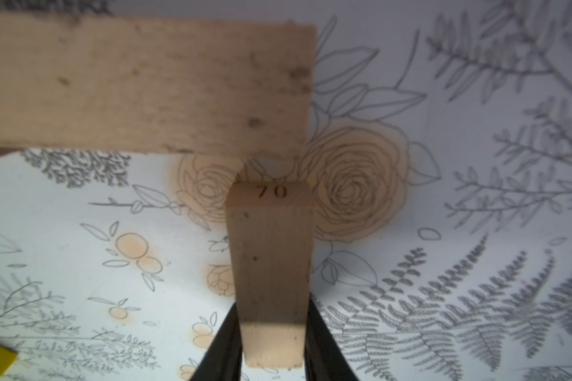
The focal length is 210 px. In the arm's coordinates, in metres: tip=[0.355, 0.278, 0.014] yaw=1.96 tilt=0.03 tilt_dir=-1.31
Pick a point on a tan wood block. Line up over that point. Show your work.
Tan wood block: at (83, 82)
Going straight down, the gripper lands at: (271, 313)
Error right in the image ≈ -0.039 m
Error up in the image ≈ 0.086 m
Image right, in the arm's axes = (cos(yaw), sin(yaw)) = (cos(1.96), sin(1.96)) = (-0.379, 0.925)
Image up, in the arm's axes = (-sin(yaw), cos(yaw)) = (-0.925, -0.379)
Move = error right × image right + error up × image up = -0.039 × (-0.379, 0.925) + 0.086 × (-0.925, -0.379) = (-0.065, -0.069) m
New position = tip + move = (0.355, 0.278) + (-0.065, -0.069) = (0.290, 0.209) m
Length of the move = √((-0.065)² + (-0.069)²) = 0.095 m
Lined up to begin with (within 0.02 m)? 0.095 ≥ 0.02, so no
